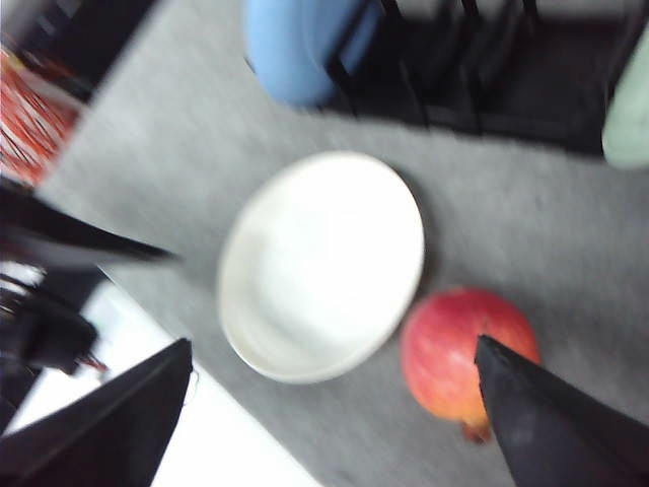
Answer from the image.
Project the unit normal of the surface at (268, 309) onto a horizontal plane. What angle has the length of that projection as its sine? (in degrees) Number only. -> 11
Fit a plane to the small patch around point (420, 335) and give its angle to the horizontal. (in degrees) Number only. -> 24
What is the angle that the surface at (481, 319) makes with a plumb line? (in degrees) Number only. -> 63
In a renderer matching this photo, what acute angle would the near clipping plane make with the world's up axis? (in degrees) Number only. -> 50
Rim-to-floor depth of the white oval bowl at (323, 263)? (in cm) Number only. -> 2
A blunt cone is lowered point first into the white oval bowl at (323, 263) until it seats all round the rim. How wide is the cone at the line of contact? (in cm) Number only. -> 19
